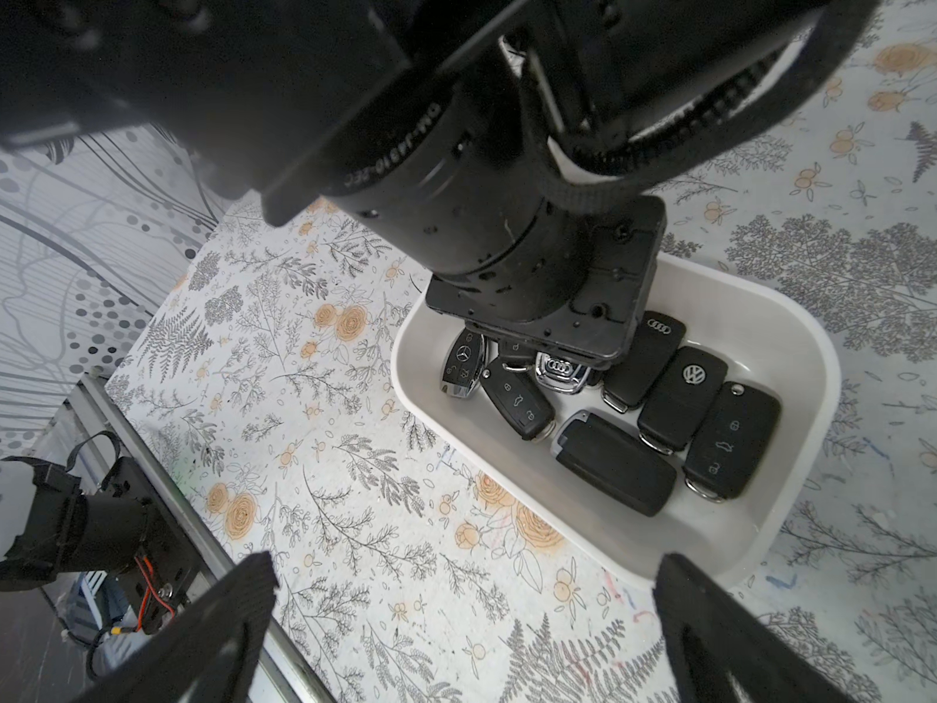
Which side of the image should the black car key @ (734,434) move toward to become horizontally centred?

Left

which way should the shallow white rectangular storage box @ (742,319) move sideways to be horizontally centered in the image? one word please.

Left

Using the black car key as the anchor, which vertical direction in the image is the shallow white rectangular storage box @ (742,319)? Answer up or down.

Up

